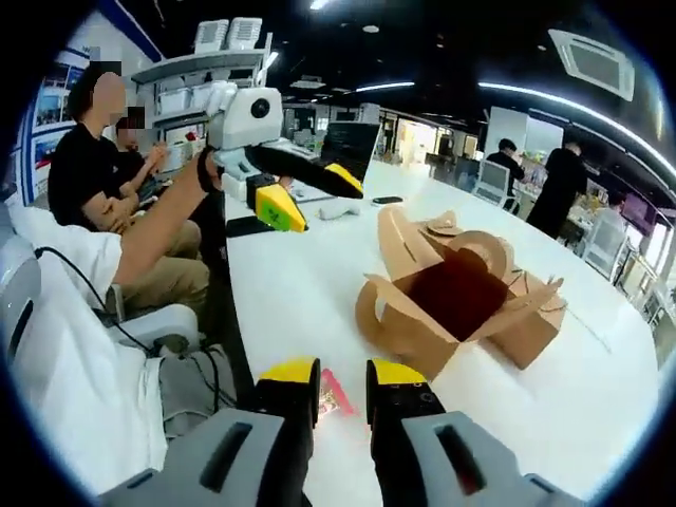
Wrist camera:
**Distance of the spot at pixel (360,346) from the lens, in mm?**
Roughly 243 mm.

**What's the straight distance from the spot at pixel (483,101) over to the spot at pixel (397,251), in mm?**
Approximately 5548 mm.

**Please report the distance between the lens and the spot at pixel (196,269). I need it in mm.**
That's 638 mm.

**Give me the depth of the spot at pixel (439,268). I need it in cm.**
I'd estimate 25.2 cm.

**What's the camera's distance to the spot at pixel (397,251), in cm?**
About 24.7 cm.

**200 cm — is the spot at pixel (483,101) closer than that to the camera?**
no

